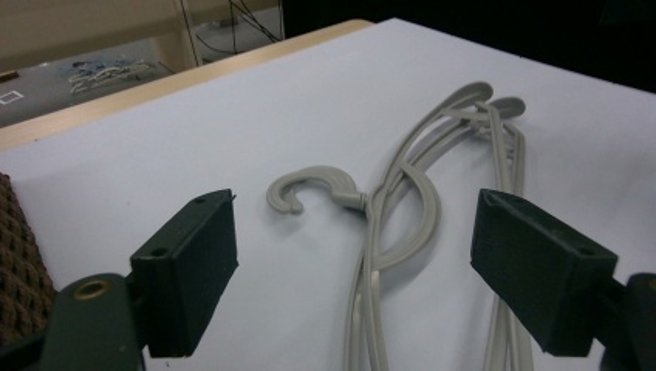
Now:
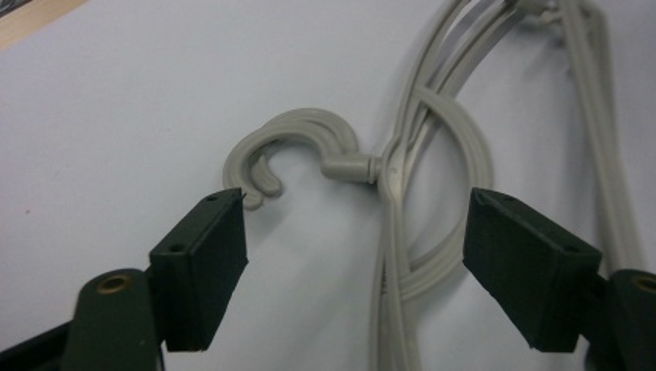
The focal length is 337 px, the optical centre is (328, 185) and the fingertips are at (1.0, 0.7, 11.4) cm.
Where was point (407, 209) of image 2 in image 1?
[383, 230]
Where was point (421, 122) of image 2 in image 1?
[399, 180]
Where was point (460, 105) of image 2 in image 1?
[426, 176]
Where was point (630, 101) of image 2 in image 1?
[535, 187]
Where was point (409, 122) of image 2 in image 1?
[390, 178]
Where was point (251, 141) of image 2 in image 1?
[285, 179]
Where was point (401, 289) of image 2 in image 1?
[372, 264]
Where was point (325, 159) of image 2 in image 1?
[333, 192]
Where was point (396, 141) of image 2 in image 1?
[380, 186]
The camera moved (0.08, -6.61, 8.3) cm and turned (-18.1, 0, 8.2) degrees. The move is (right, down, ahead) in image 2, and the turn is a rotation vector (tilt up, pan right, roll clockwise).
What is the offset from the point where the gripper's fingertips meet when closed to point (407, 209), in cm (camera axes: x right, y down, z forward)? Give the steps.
Same point in image 1: (383, 230)
Lens distortion: small
Corrected for the turn = (383, 230) rotated by (18.1, 0, -8.2) degrees = (382, 114)
Disparity in y = 114 − 209 = -95 px
Pixels from centre = 114 − 185 = -71 px
Depth = (focal length × move down − pixels from centre × move ahead) ÷ disparity = (337 × (-6.61) − (-71) × 8.3) ÷ (-95) = (-2227.57 − (-589.3)) ÷ (-95) = -1638.27 ÷ (-95) = 17.2 cm
Right of the camera = (x − centre x) × depth ÷ focal length = (407 − 328) × 17.2 ÷ 337 = 4.0 cm
Down from the camera = (y − centre y) × depth ÷ focal length = (209 − 185) × 17.2 ÷ 337 = 1.2 cm
Offset = (right, down, depth) − fingertips = (4.0, 1.2, 17.2) − (1.0, 0.7, 11.4) = (3.0, 0.5, 5.8) cm
Between the fingers? no
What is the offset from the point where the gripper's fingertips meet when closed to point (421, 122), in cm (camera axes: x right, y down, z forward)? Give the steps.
Same point in image 1: (399, 180)
Lens distortion: small
Corrected for the turn = (399, 180) rotated by (18.1, 0, -8.2) degrees = (394, 59)
Disparity in y = 59 − 122 = -63 px
Pixels from centre = 59 − 185 = -126 px
Depth = (focal length × move down − pixels from centre × move ahead) ÷ disparity = (337 × (-6.61) − (-126) × 8.3) ÷ (-63) = (-2227.57 − (-1045.8)) ÷ (-63) = -1181.77 ÷ (-63) = 18.8 cm
Right of the camera = (x − centre x) × depth ÷ focal length = (421 − 328) × 18.8 ÷ 337 = 5.2 cm
Down from the camera = (y − centre y) × depth ÷ focal length = (122 − 185) × 18.8 ÷ 337 = -3.5 cm
Offset = (right, down, depth) − fingertips = (5.2, -3.5, 18.8) − (1.0, 0.7, 11.4) = (4.2, -4.2, 7.4) cm
Between the fingers? no
